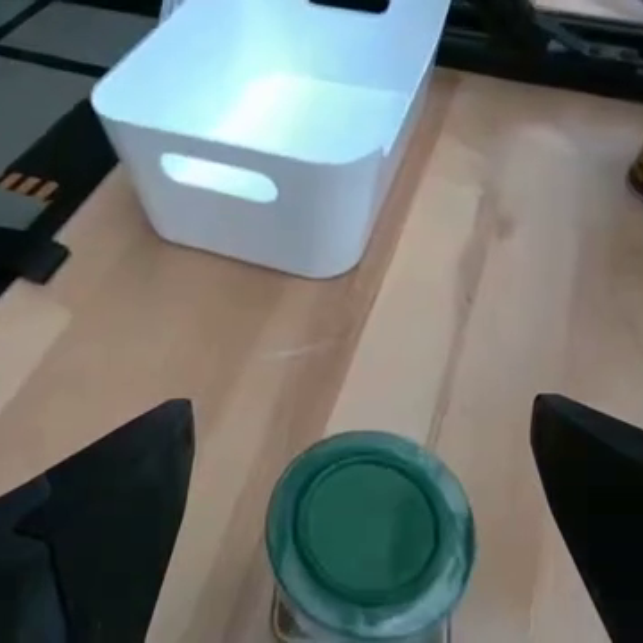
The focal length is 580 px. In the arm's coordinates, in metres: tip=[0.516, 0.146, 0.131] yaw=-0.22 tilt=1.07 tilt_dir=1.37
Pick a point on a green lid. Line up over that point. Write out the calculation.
Green lid: at (368, 533)
Going straight down, the gripper lands at: (357, 471)
Error right in the picture ≈ 0.001 m
Error up in the picture ≈ -0.013 m
Picture right, in the arm's axes = (cos(yaw), sin(yaw)) = (cos(-0.22), sin(-0.22)) = (0.976, -0.218)
Picture up, in the arm's axes = (-sin(yaw), cos(yaw)) = (0.218, 0.976)
Move = error right · picture right + error up · picture up = 0.001 · (0.976, -0.218) + (-0.013) · (0.218, 0.976) = (-0.002, -0.013) m
Target = tip + move = (0.516, 0.146) + (-0.002, -0.013) = (0.514, 0.133) m
Distance to move = √((-0.002)² + (-0.013)²) = 0.013 m
Already lined up (within 0.02 m)? 0.013 < 0.02, so yes
